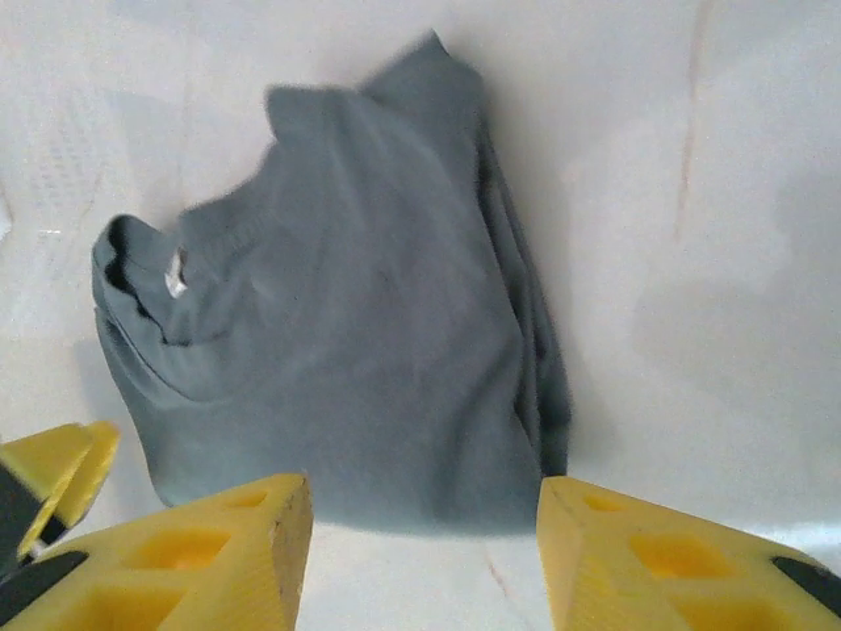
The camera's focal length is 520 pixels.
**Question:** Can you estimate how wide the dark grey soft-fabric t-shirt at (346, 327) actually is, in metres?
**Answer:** 0.153m

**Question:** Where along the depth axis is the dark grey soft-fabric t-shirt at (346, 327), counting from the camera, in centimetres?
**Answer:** 18.4cm

